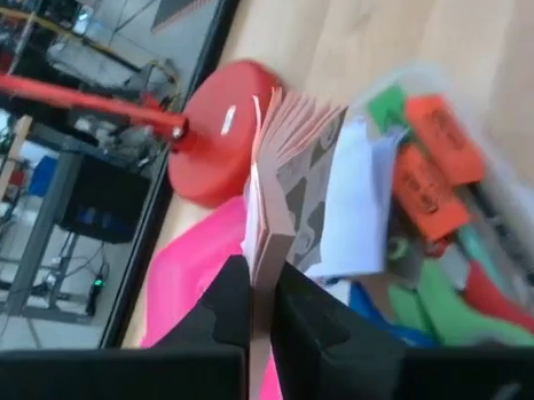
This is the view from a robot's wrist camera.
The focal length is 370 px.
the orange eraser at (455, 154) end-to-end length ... 4.9 centimetres
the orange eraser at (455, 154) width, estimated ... 1.9 centimetres
